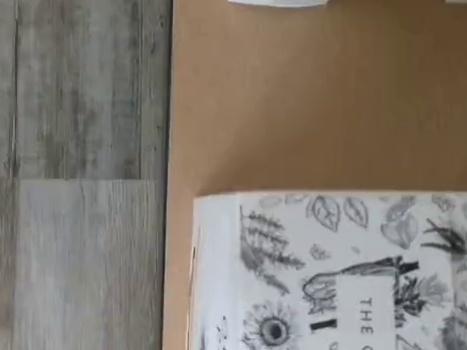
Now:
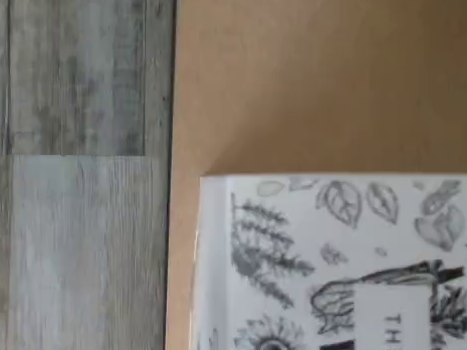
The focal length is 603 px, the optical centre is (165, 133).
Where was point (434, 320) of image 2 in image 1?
[397, 302]
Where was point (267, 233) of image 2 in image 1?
[268, 237]
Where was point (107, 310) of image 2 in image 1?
[106, 322]
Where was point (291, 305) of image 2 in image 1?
[287, 292]
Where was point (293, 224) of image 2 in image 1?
[288, 230]
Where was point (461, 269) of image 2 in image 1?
[416, 263]
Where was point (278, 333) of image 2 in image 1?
[278, 314]
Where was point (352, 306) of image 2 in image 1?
[334, 292]
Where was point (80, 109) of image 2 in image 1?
[82, 136]
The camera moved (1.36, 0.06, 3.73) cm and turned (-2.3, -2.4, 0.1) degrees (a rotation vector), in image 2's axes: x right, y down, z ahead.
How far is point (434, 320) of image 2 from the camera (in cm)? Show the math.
Same point in image 1: (397, 302)
Lens distortion: small
Corrected for the turn = (397, 302) rotated by (2.3, 2.4, -0.1) degrees = (424, 278)
Parallax in y = 278 - 320 = -42 px
Pixels from centre = 278 - 133 = 145 px
Depth = (focal length * move down - pixels from centre * move ahead) / parallax = (603 * 0.06 - 145 * 3.73) / (-42) = (36.18 - 540.85) / (-42) = -504.67 / (-42) = 12.0 cm
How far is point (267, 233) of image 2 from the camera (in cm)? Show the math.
Same point in image 1: (268, 237)
Lens distortion: small
Corrected for the turn = (268, 237) rotated by (2.3, 2.4, -0.1) degrees = (294, 213)
Parallax in x = 294 - 267 = 27 px
Pixels from centre = 294 - 165 = 129 px
Depth = (focal length * move right - pixels from centre * move ahead) / parallax = (603 * 1.36 - 129 * 3.73) / 27 = (820.08 - 481.17) / 27 = 338.91 / 27 = 12.6 cm
